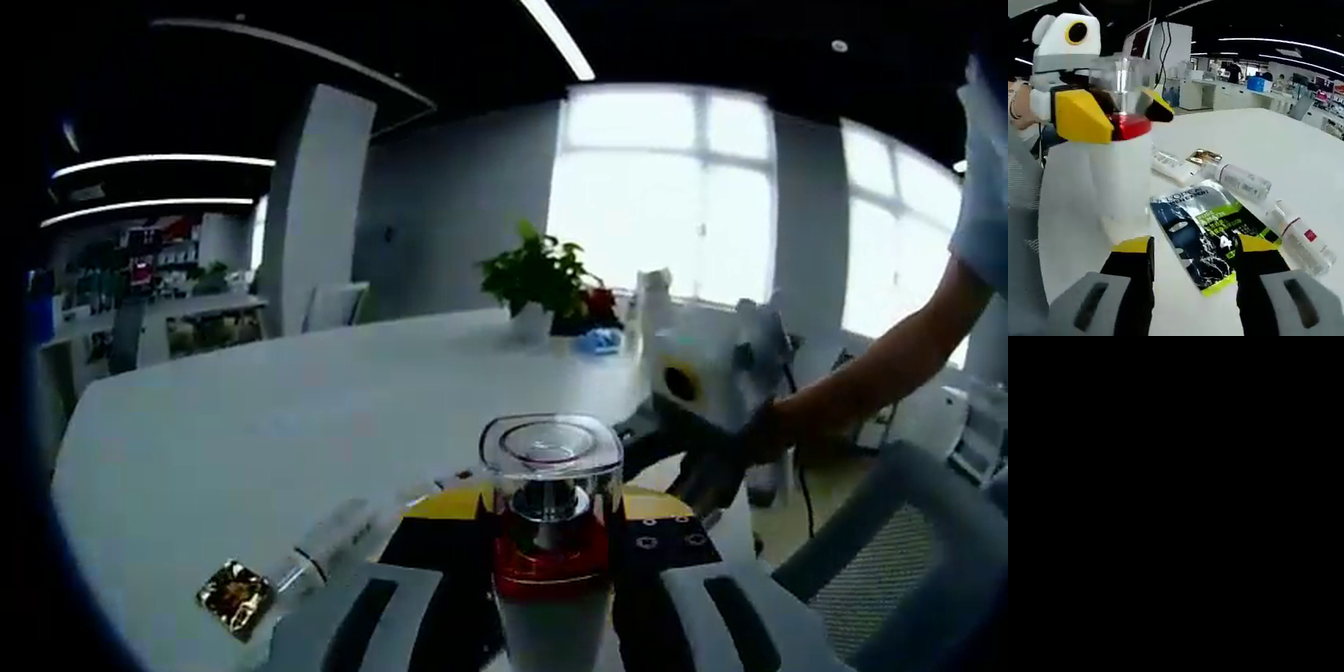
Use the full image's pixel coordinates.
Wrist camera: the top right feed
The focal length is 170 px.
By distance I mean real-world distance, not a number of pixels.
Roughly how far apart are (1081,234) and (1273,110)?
10.702ft

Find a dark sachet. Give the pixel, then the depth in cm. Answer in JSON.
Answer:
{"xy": [1208, 234], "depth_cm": 18.1}

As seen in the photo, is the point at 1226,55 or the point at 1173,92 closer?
the point at 1173,92

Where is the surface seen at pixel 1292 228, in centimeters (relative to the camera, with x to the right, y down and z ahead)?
(13.5, 7.4, 14.9)

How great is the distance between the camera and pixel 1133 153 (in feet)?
0.31

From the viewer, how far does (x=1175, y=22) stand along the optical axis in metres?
3.35

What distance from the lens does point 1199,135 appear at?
0.46 meters

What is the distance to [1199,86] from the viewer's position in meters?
3.38

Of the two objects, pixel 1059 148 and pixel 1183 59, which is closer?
pixel 1059 148

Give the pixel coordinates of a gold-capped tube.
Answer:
(1204, 157)

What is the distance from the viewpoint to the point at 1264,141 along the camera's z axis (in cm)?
43.9

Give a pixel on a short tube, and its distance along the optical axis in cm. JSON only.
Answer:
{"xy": [1169, 165], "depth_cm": 28.8}

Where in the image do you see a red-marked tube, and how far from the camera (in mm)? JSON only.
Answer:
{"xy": [1299, 238], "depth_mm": 136}

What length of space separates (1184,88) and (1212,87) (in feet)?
2.15

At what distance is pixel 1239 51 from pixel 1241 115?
17.689 ft

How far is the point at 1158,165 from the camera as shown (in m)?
0.29

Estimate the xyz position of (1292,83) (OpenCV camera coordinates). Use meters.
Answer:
(3.614, -2.699, 3.765)

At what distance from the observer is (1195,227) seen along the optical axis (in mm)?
191

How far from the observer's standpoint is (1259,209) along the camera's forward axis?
214mm

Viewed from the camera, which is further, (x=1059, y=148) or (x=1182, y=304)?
(x=1059, y=148)

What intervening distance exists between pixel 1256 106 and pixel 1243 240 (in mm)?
2794
